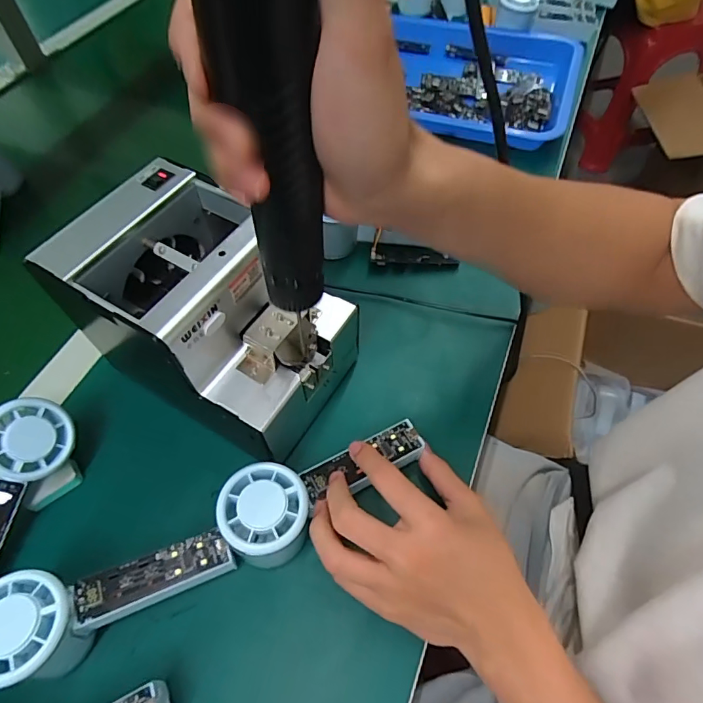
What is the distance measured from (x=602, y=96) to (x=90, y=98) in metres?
1.828

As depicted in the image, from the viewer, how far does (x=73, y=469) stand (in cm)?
36.3

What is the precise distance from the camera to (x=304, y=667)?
0.983 ft

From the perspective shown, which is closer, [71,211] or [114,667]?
[114,667]

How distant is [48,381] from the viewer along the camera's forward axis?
40.4cm

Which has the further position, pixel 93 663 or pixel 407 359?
pixel 407 359

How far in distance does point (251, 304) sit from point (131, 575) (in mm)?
199

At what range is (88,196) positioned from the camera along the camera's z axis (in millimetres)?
630

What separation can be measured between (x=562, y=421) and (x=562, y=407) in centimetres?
2.6

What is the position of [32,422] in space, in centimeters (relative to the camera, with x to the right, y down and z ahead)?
(-23.0, 5.1, 33.2)

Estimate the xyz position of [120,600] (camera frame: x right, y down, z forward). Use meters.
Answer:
(-0.144, 0.155, 0.287)

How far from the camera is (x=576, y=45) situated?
0.658 m

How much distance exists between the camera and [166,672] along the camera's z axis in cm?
30.0

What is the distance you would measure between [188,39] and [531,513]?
51.9 centimetres

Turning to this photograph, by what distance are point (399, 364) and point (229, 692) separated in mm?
273

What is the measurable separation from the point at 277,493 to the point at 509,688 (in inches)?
7.02

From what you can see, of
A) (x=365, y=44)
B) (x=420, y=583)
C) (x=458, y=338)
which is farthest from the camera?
(x=458, y=338)

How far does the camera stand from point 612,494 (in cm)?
37.5

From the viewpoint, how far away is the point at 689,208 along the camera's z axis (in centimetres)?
29.0

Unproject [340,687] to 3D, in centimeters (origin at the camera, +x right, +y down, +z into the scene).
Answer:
(-0.7, 21.4, 29.3)

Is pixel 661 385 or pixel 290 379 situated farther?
pixel 661 385

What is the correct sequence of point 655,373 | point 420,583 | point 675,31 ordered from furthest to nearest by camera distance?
point 675,31 > point 655,373 > point 420,583

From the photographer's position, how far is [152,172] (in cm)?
33.7
